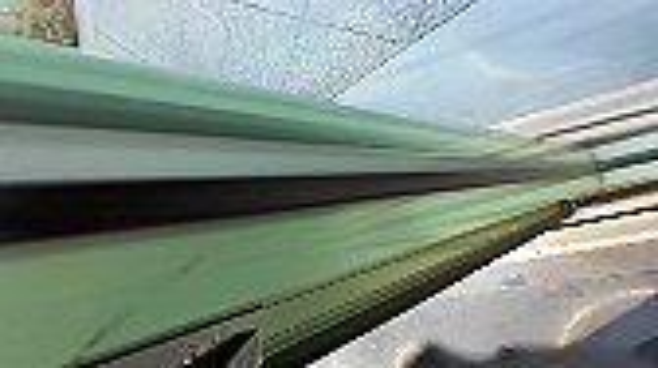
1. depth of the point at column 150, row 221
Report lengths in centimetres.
12.8cm
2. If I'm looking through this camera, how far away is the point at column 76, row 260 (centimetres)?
11.7cm
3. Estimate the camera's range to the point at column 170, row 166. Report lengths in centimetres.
14.0cm
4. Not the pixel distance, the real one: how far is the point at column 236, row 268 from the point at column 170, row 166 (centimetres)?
5.5cm
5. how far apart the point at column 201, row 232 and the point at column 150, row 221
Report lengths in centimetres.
2.2cm
